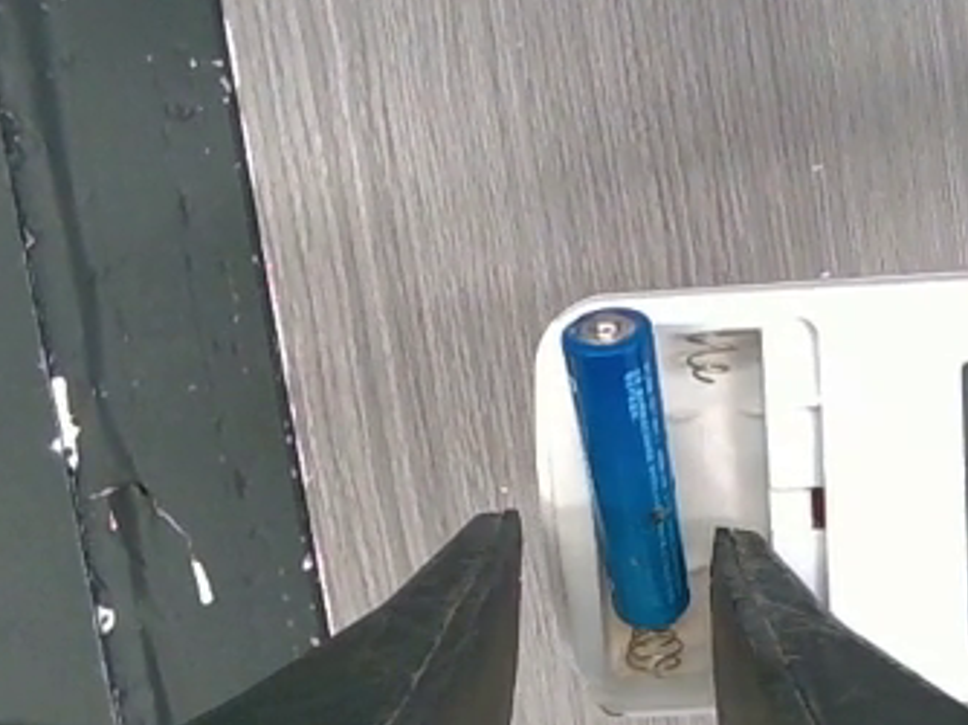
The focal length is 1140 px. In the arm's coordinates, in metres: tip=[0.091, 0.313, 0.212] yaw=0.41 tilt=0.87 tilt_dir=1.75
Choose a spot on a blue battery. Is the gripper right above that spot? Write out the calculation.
Blue battery: pixel (612, 366)
Going straight down, the gripper lands at: (612, 539)
Offset right in the image: about -0.007 m
Offset up in the image: about 0.022 m
Image right, in the arm's axes = (cos(yaw), sin(yaw)) = (cos(0.41), sin(0.41)) = (0.917, 0.399)
Image up, in the arm's axes = (-sin(yaw), cos(yaw)) = (-0.399, 0.917)
Move = offset right * image right + offset up * image up = -0.007 * (0.917, 0.399) + 0.022 * (-0.399, 0.917) = (-0.015, 0.017) m
New position = tip + move = (0.091, 0.313) + (-0.015, 0.017) = (0.076, 0.330) m
Distance to move = sqrt((-0.015)^2 + 0.017^2) = 0.023 m
Lined up (within 0.02 m)? 0.023 >= 0.02, so no
